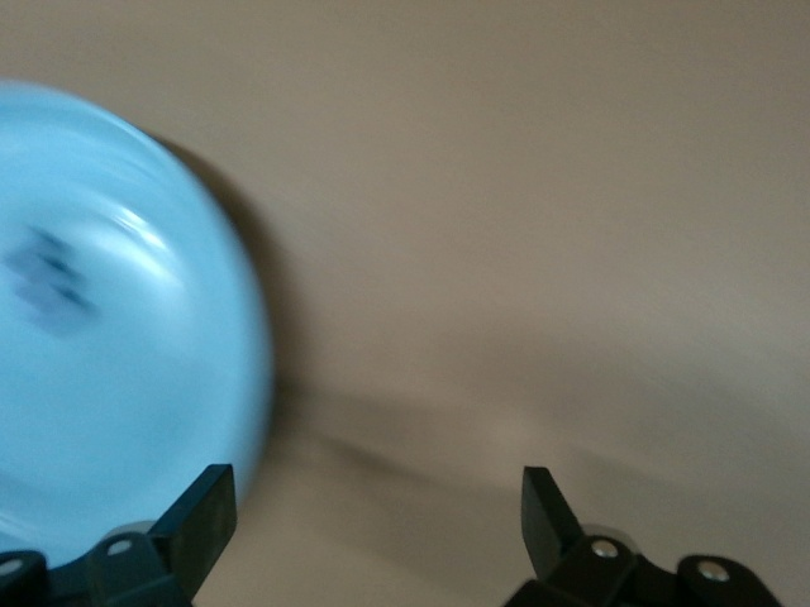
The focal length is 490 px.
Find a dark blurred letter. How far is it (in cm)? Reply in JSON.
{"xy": [44, 285], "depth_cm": 20.2}
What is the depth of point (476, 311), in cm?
19.4
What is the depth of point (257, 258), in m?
0.20
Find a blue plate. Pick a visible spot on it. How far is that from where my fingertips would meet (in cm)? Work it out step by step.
Where the fingertips would meet: at (378, 494), depth ≈ 16.4 cm
Blue plate: at (128, 405), depth ≈ 20.2 cm
Ahead = object depth - fingertip depth = 20.2 - 16.4 = 3.8 cm
Right of the fingertips ≈ -10.6 cm
Down from the fingertips ≈ -2.2 cm
Straight-line distance = √(ahead² + right² + down²) = √(3.8² + (-10.6)² + (-2.2)²) = 11.5 cm
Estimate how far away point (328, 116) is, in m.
0.20
